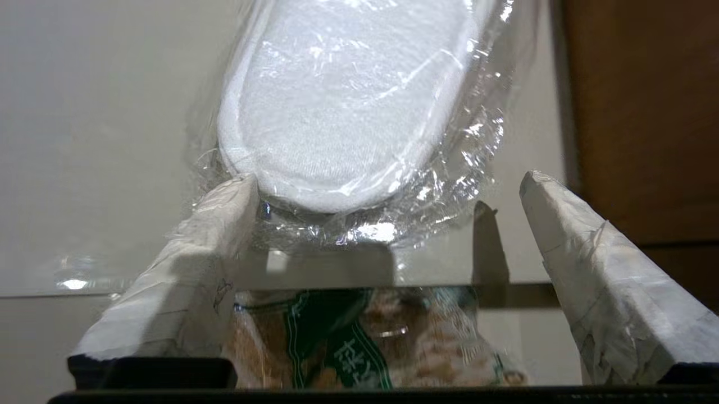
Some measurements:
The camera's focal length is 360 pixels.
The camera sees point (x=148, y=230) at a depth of 7 inches.
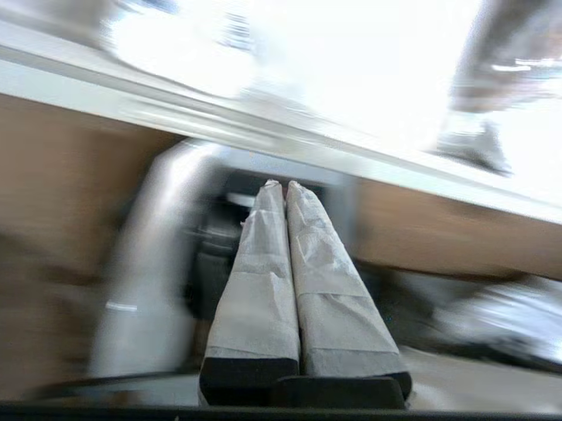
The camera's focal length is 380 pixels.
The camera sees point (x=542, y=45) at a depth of 23 inches.
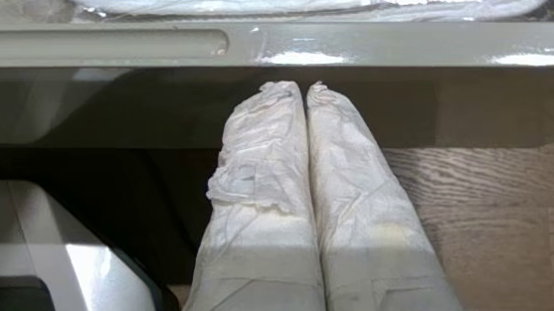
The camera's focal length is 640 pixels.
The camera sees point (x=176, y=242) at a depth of 33 inches.
